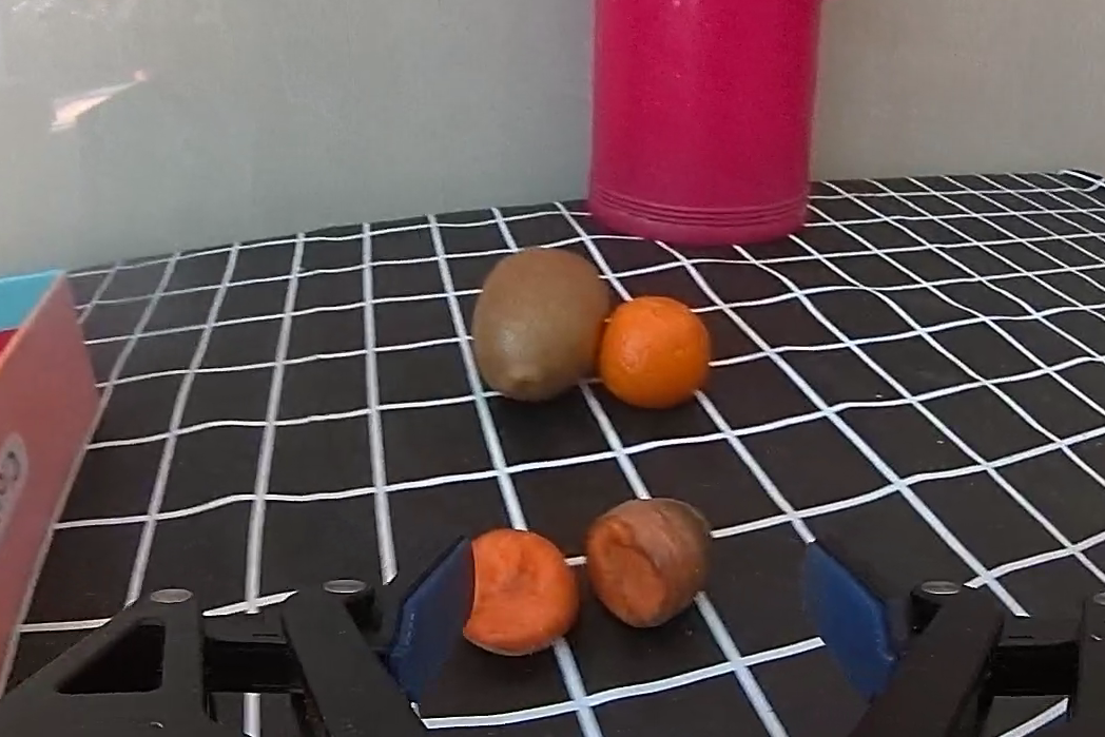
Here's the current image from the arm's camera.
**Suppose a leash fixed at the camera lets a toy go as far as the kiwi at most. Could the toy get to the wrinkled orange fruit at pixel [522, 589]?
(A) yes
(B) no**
A

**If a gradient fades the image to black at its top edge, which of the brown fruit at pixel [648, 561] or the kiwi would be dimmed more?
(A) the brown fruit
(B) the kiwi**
B

